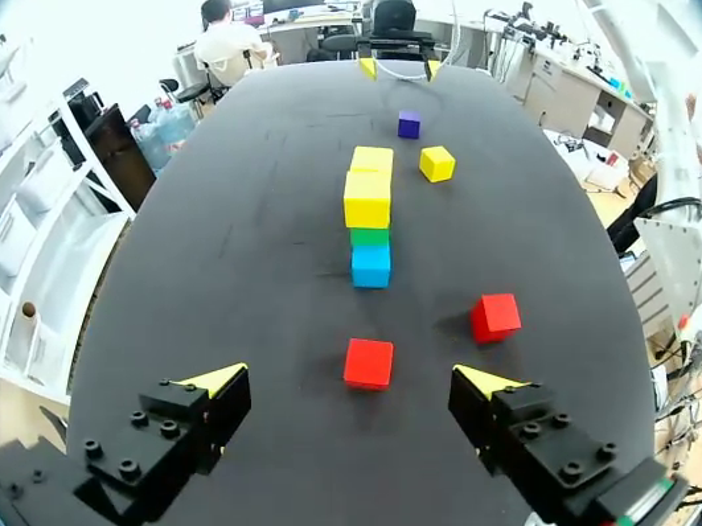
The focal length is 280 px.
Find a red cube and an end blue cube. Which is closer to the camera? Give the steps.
Red cube: at (369, 357), depth: about 18.1 cm
End blue cube: at (369, 261), depth: about 22.1 cm
Compare the depths: 18.1 < 22.1
Answer: red cube
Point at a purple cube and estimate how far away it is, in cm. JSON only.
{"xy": [410, 119], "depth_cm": 34.3}
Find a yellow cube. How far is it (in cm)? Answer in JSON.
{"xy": [436, 163], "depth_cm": 28.9}
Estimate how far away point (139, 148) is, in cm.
133.5
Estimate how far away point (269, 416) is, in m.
0.185
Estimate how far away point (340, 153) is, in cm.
35.1
